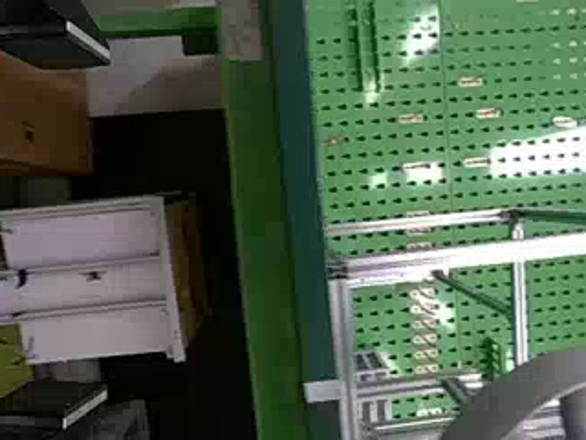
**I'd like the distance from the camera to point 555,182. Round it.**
approx. 1.2 meters

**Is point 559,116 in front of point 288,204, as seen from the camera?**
no

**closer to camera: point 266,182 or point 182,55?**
point 266,182

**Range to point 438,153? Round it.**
approx. 1.2 meters

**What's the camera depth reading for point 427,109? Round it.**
approx. 1.2 meters

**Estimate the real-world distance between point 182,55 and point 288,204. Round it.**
approx. 1.1 meters

